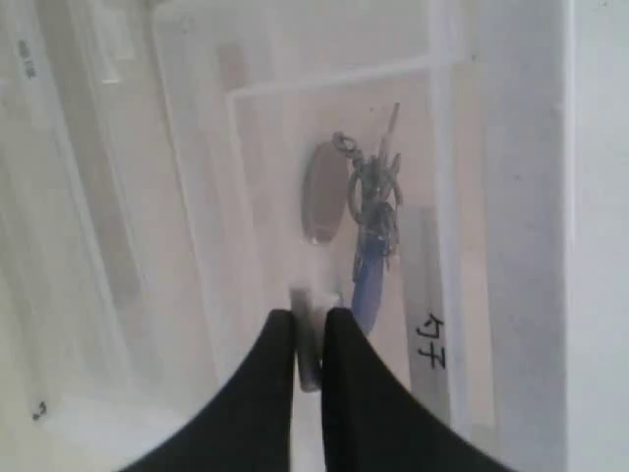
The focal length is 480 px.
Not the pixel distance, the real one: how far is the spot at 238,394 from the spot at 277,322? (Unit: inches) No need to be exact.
1 inch

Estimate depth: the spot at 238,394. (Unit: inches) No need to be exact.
3 inches

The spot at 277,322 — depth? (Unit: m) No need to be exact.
0.11 metres

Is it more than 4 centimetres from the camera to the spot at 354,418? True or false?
true

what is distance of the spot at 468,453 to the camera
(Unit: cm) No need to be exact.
7 centimetres

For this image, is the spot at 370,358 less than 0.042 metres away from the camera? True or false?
false

